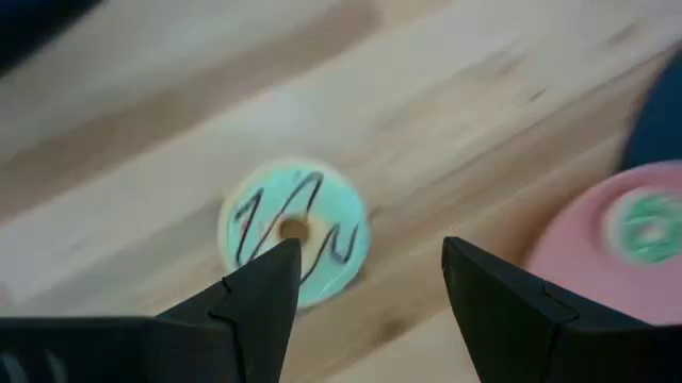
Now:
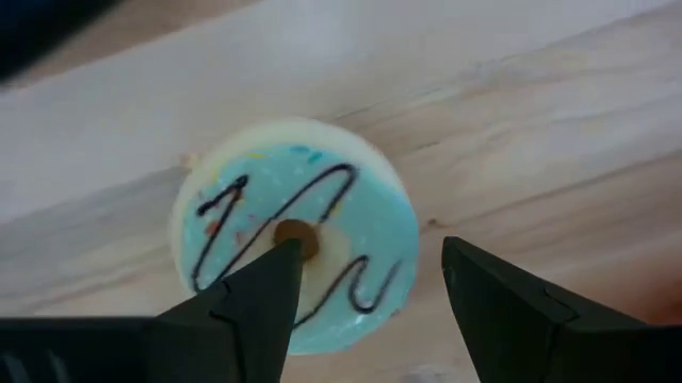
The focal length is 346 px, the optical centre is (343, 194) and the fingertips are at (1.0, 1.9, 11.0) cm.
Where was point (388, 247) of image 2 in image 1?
[347, 219]
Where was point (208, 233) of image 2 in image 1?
[242, 229]
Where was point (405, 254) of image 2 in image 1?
[359, 222]
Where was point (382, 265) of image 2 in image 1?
[347, 231]
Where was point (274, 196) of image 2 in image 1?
[278, 199]
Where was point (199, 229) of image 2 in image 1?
[237, 228]
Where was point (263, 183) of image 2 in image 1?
[271, 193]
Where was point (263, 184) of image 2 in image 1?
[271, 193]
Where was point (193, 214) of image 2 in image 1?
[232, 219]
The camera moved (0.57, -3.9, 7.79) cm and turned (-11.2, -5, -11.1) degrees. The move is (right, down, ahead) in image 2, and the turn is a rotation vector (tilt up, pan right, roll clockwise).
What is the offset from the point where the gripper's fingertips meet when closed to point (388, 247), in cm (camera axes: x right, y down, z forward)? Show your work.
In image 1: (347, 219)
Lens distortion: small
With the camera's turn undone = (347, 219) rotated by (11.2, 5, 11.1) degrees = (379, 155)
Disparity in y = 155 - 247 = -92 px
Pixels from centre = 155 - 194 = -39 px
Depth = (focal length * move down - pixels from centre * move ahead) / disparity = (346 * (-3.9) - (-39) * 7.79) / (-92) = (-1349.4 - (-303.81)) / (-92) = -1045.59 / (-92) = 11.4 cm
Right of the camera = (x - centre x) * depth / focal length = (388 - 343) * 11.4 / 346 = 1.5 cm
Down from the camera = (y - centre y) * depth / focal length = (247 - 194) * 11.4 / 346 = 1.7 cm
Offset = (right, down, depth) - fingertips = (1.5, 1.7, 11.4) - (1.0, 1.9, 11.0) = (0.5, -0.2, 0.4) cm
If I closed now, would that point be between the fingertips? yes
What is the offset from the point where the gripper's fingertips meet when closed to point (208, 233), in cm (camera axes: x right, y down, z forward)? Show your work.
In image 1: (242, 229)
Lens distortion: small
With the camera's turn undone = (242, 229) rotated by (11.2, 5, 11.1) degrees = (275, 145)
Disparity in y = 145 - 233 = -88 px
Pixels from centre = 145 - 194 = -49 px
Depth = (focal length * move down - pixels from centre * move ahead) / disparity = (346 * (-3.9) - (-49) * 7.79) / (-88) = (-1349.4 - (-381.71)) / (-88) = -967.69 / (-88) = 11.0 cm
Right of the camera = (x - centre x) * depth / focal length = (208 - 343) * 11.0 / 346 = -4.3 cm
Down from the camera = (y - centre y) * depth / focal length = (233 - 194) * 11.0 / 346 = 1.2 cm
Offset = (right, down, depth) - fingertips = (-4.3, 1.2, 11.0) - (1.0, 1.9, 11.0) = (-5.3, -0.7, 0.0) cm
If I closed now, would that point be between the fingertips? no
